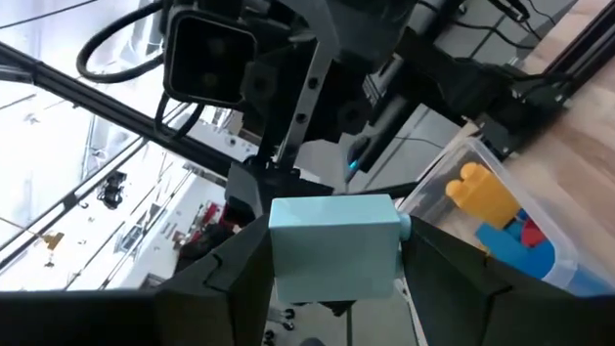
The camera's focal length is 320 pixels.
Prompt: the pale blue block at (335, 248) or the point at (532, 89) nearer to camera
Response: The pale blue block at (335, 248) is the nearer one.

Prompt: Quick one: the point at (240, 304) or the point at (27, 16), which is farther out from the camera?
Response: It's the point at (27, 16).

Prompt: How far does the point at (284, 179) lie from the point of view of this shot? [inches]
Response: The point at (284, 179) sits about 7.1 inches away.

Prompt: In terms of distance from the camera, by what margin does the point at (31, 42) exceed the point at (320, 241)? [inches]
Response: About 90.0 inches further away.

